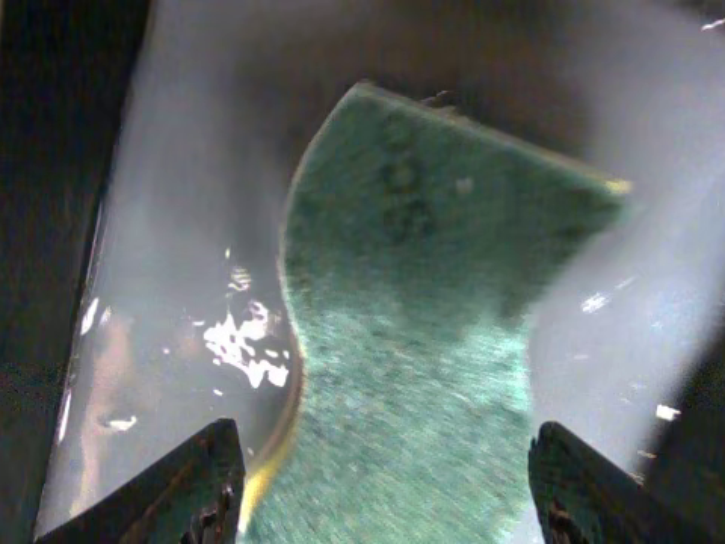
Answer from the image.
Report the depth value at the spot at pixel (472, 52).
0.12 m
Does the gap between the lens and the green sponge at (414, 333) exceed 0.2 m?
no
Length of the straight line joining the spot at pixel (660, 222) and the spot at pixel (724, 428)?
0.06 m
